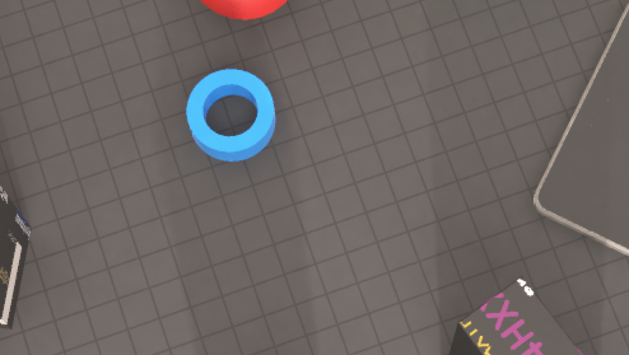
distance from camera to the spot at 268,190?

Roughly 39.0 inches.

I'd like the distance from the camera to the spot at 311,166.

The depth is 39.1 inches.

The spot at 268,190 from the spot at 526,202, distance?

About 5.9 inches, straight-line.

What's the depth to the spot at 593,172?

Roughly 38.5 inches from the viewpoint.

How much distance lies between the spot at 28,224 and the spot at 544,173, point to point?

Just about 11.8 inches.

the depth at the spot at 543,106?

Maybe 39.4 inches.

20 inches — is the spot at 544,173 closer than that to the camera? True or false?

False.

